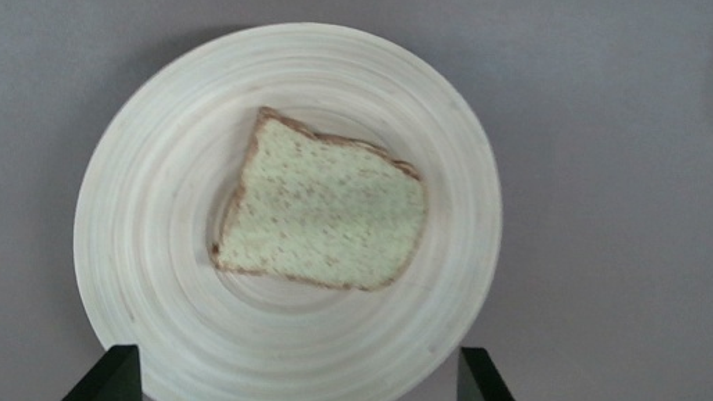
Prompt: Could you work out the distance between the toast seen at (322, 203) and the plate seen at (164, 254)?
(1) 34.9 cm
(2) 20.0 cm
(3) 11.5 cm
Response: (3)

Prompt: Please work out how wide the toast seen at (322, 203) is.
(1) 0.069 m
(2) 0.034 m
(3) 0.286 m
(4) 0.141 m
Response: (4)

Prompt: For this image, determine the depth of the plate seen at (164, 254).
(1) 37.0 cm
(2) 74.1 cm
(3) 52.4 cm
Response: (1)

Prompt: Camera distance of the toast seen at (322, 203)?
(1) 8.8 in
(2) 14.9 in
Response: (2)

